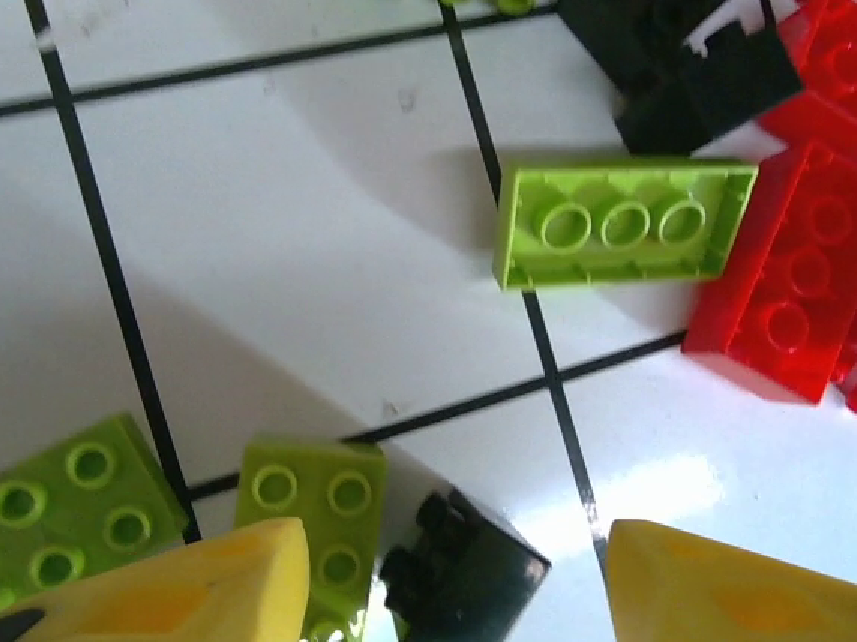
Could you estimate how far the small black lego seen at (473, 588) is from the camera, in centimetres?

12.5 centimetres.

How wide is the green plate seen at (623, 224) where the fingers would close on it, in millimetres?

32 millimetres.

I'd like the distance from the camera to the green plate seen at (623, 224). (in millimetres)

155 millimetres.

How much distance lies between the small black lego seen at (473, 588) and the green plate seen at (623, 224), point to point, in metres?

0.097 metres.

